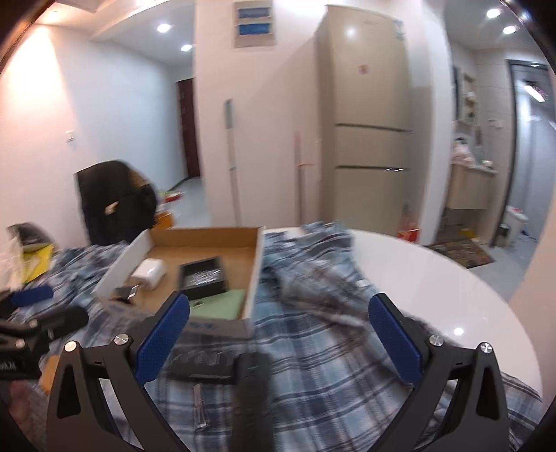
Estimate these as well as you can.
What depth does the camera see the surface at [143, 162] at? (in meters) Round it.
2.53 m
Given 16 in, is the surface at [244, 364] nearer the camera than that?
yes
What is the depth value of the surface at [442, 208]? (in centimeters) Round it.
143 cm
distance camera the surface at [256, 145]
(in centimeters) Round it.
155 cm
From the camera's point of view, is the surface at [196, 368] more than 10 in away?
no
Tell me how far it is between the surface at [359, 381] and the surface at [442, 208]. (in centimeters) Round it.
188 cm
